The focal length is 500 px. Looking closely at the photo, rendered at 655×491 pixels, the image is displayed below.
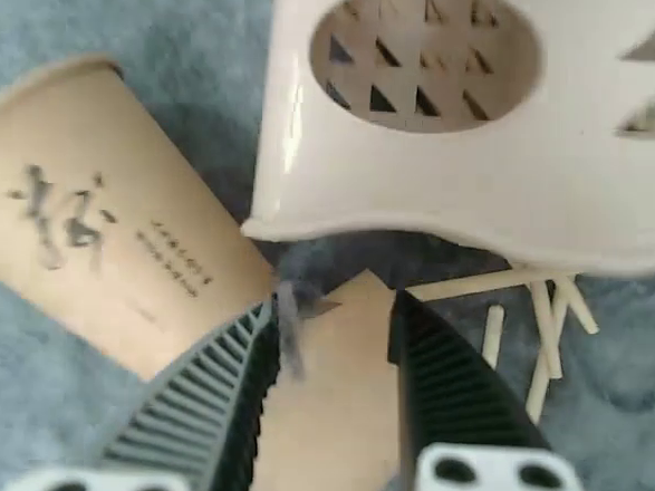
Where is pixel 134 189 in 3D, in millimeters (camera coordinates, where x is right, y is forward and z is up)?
(-53, 140, 16)

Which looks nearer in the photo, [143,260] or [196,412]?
[196,412]

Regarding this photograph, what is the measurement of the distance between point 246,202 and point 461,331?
0.096 m

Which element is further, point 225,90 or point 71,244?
point 225,90

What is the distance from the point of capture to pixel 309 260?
19.2 cm

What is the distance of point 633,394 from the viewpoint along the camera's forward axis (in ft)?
0.628

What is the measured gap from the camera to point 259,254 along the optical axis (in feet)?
0.548

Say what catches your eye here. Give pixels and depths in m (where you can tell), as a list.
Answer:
- plain paper cup [323, 424]: 0.151 m
- basket wall [458, 167]
- printed cup [99, 257]: 0.137 m

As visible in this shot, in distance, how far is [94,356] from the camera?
0.199m

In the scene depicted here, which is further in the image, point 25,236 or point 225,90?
point 225,90

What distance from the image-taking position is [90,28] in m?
0.189

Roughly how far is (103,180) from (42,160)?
0.015m

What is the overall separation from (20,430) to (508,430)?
0.199 meters

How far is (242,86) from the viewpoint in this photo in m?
0.188

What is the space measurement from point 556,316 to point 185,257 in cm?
13.4

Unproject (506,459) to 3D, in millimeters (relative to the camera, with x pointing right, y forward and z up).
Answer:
(27, 76, -32)

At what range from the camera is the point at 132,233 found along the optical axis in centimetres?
13.8

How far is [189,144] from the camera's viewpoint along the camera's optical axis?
0.191 metres
